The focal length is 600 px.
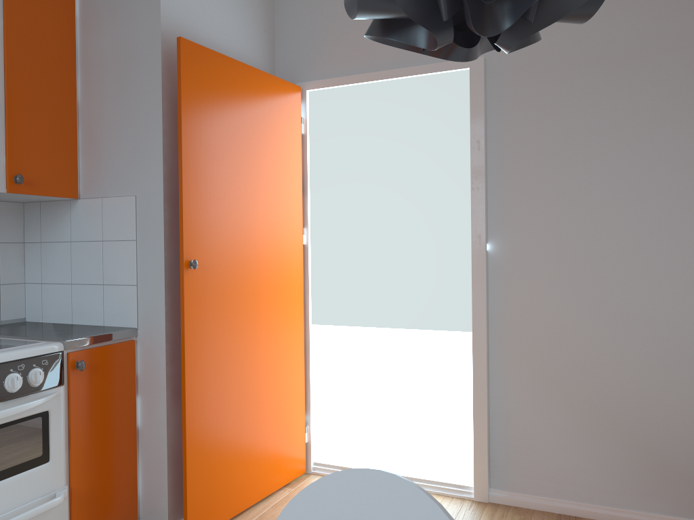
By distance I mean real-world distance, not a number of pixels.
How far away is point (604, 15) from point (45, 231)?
262cm

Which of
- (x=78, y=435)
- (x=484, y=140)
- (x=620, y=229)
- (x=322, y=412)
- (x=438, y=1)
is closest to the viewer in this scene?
(x=438, y=1)

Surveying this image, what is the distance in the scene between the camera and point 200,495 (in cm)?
245

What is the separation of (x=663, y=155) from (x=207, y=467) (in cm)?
228

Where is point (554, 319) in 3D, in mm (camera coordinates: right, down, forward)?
(1002, 293, 2666)

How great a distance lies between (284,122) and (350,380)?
25.9 ft

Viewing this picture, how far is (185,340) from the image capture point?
2376mm

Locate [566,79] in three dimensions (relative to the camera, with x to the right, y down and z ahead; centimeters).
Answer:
(104, -76, 263)

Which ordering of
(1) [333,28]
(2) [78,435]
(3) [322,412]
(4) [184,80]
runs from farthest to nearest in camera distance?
1. (3) [322,412]
2. (1) [333,28]
3. (4) [184,80]
4. (2) [78,435]

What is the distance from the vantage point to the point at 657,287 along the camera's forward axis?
2.49m

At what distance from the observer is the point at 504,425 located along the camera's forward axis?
276cm

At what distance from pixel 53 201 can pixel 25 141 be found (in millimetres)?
378

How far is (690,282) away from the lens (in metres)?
2.44

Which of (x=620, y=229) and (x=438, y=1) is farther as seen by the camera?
(x=620, y=229)

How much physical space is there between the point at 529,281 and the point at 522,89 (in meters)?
0.87

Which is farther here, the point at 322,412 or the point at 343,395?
the point at 343,395

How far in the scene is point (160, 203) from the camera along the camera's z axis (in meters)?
2.43

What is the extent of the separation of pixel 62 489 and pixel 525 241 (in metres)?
2.12

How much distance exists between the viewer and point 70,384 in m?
2.18

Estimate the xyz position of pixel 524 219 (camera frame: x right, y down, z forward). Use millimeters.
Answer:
(885, -152, 2714)

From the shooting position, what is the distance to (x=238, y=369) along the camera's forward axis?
2.66 m

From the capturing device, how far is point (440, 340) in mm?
14607

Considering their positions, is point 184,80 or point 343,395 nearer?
point 184,80
